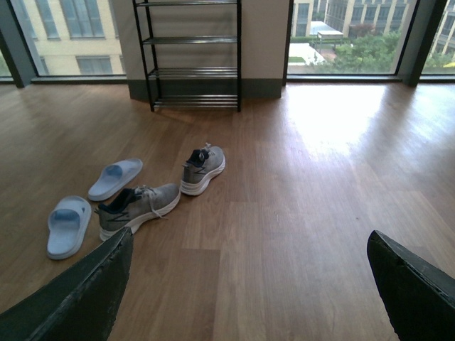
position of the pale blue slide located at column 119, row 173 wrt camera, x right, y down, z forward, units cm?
(-37.0, -0.1, 96.4)
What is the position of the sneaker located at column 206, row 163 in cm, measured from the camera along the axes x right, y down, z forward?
(-6.9, -3.6, 92.5)
